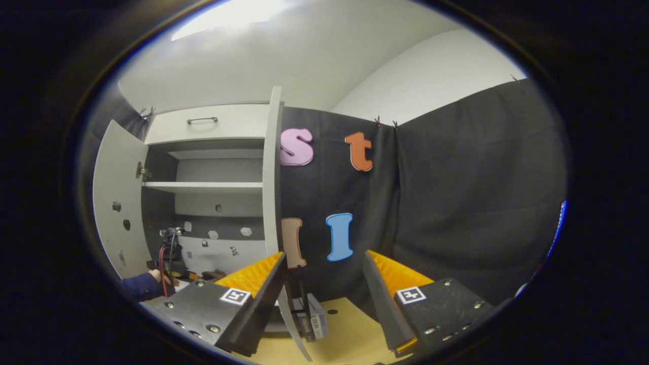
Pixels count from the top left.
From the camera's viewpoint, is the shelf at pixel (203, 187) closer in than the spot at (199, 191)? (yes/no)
yes

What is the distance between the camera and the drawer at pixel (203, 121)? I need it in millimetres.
370 millimetres from the camera.

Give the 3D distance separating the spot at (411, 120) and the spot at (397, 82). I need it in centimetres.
That's roughly 73.8 centimetres.

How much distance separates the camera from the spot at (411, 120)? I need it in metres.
That's 0.923 metres.

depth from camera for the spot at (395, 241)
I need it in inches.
The depth is 33.0 inches.

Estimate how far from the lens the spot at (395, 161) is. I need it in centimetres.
I'd estimate 91.7 centimetres.

